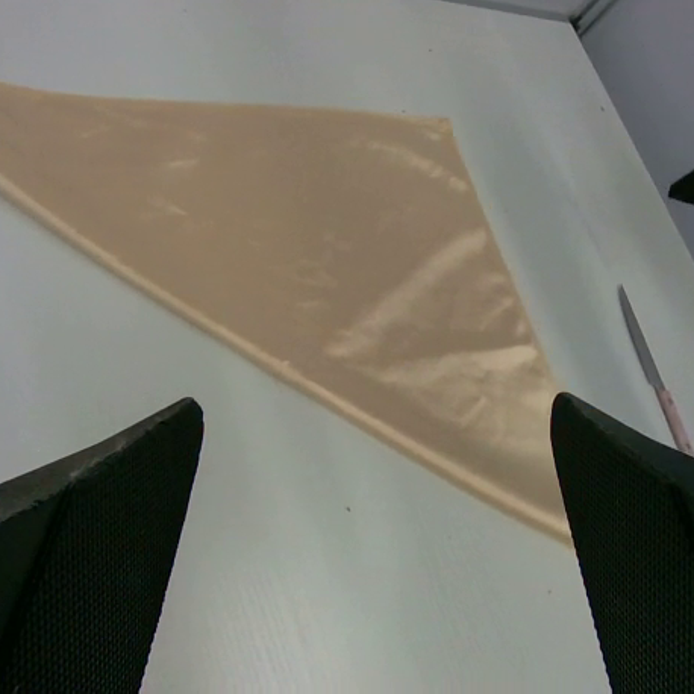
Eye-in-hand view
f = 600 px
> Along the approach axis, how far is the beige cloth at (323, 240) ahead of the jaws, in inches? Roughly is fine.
Roughly 11 in.
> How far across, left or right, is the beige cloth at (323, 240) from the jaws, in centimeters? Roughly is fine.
Left by 4 cm.
